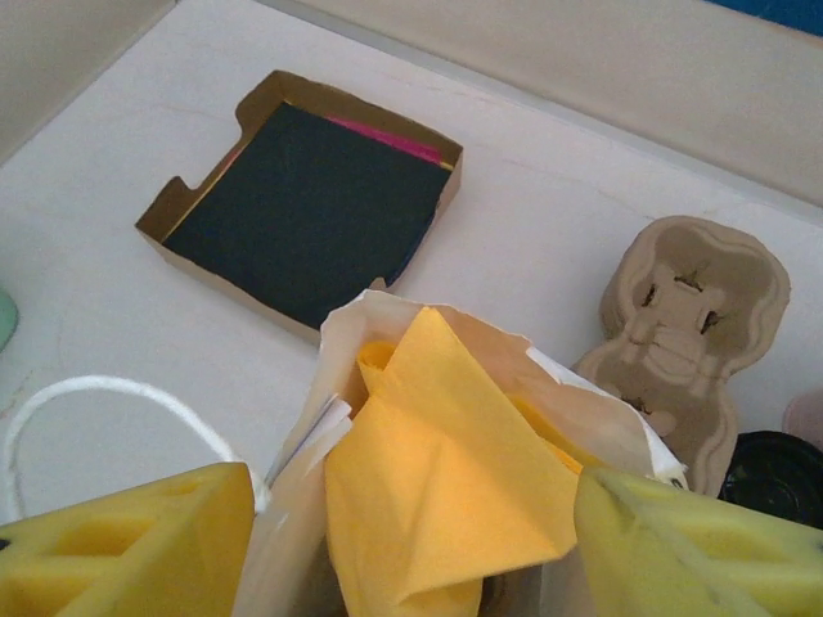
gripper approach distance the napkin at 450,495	51 millimetres
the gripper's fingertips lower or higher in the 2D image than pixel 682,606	Higher
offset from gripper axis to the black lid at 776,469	Right by 259 millimetres, down by 191 millimetres
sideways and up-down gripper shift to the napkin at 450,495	Right by 12 millimetres, down by 57 millimetres
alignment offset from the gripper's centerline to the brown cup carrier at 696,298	Right by 218 millimetres, down by 96 millimetres
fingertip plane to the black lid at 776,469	201 millimetres
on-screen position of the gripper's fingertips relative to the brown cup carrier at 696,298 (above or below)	Below
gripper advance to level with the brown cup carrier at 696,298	284 millimetres
